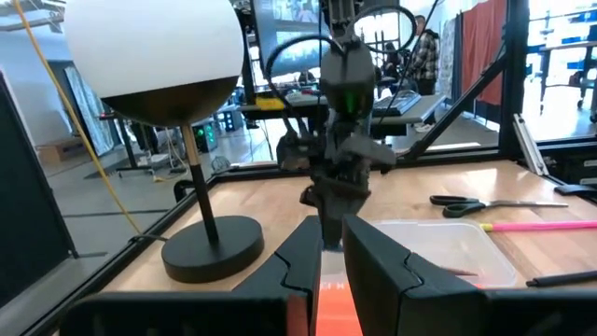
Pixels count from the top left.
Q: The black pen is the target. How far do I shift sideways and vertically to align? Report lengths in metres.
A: right 0.288 m, down 0.166 m
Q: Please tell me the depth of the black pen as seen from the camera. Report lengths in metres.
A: approx. 0.326 m
